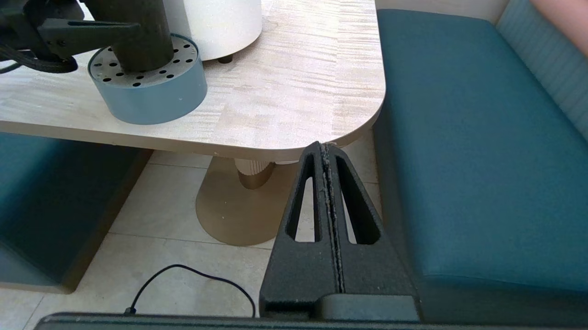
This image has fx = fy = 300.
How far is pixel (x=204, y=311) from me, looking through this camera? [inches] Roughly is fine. About 36in
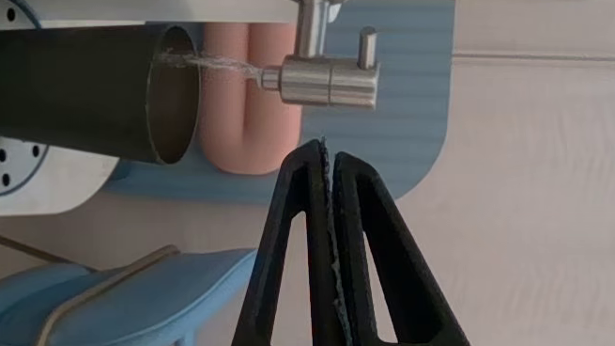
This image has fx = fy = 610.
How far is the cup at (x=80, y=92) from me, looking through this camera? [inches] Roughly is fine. About 12in
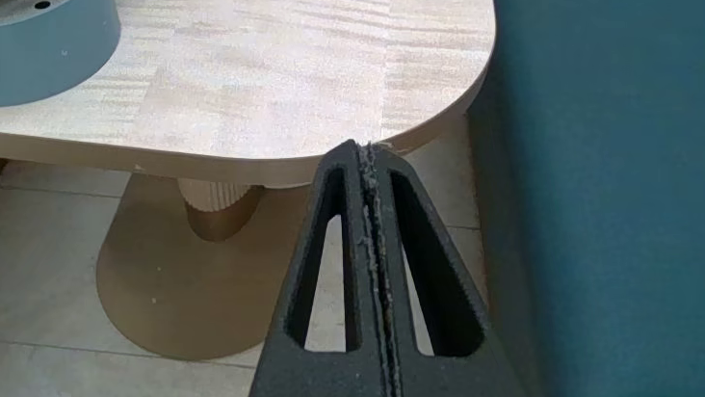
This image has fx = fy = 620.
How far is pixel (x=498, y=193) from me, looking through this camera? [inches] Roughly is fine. About 33in
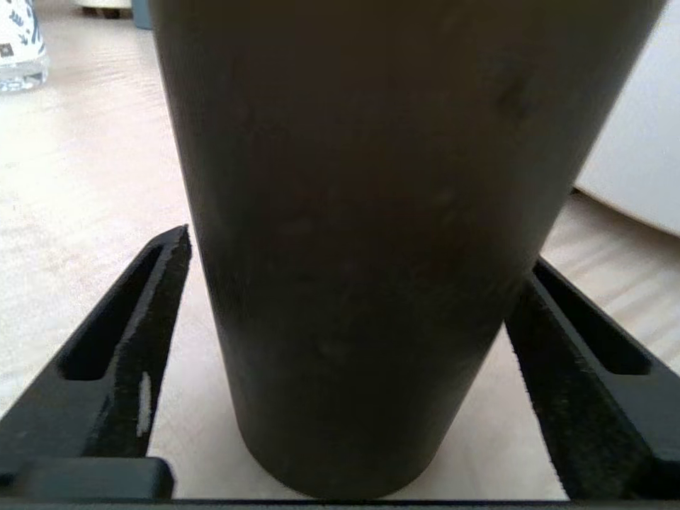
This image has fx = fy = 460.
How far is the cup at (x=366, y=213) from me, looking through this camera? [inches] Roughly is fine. About 2in
